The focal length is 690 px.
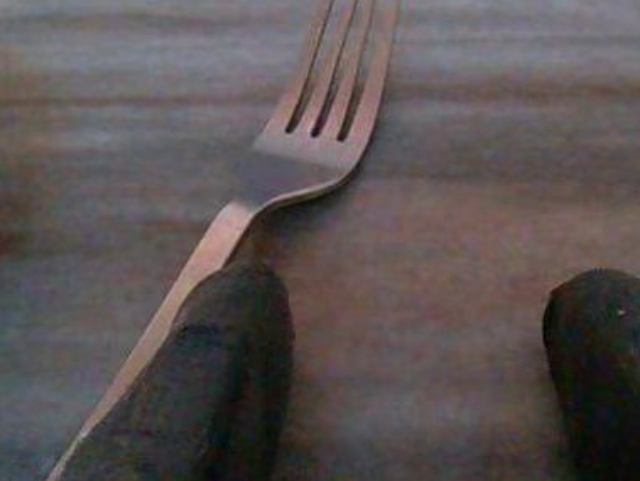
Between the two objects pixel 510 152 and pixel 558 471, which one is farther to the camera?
pixel 510 152

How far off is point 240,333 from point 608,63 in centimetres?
11.6

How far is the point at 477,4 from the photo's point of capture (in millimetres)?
173

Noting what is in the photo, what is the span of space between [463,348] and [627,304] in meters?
0.03

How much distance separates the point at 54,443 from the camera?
3.93 inches

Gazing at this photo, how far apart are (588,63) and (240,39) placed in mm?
83

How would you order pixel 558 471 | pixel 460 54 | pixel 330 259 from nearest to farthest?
pixel 558 471
pixel 330 259
pixel 460 54

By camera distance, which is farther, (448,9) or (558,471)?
(448,9)

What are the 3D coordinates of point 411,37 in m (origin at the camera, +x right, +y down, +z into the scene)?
(0.022, -0.049, 0.164)

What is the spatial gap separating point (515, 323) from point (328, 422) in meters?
0.03

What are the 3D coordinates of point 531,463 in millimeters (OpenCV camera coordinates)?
(29, 31, 90)

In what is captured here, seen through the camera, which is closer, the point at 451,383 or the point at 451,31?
the point at 451,383

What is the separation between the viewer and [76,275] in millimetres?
122

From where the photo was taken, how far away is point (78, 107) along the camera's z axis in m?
0.16

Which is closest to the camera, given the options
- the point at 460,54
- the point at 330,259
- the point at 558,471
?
the point at 558,471

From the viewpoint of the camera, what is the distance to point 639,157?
130 mm

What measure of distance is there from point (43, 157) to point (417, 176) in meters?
0.08

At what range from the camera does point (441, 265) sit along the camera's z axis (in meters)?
0.12

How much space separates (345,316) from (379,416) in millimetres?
19

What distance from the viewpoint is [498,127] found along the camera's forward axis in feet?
0.46

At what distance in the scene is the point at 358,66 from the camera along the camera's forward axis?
156 mm

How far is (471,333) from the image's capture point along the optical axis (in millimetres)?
106

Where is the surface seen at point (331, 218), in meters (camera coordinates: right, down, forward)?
(0.002, -0.004, 0.127)
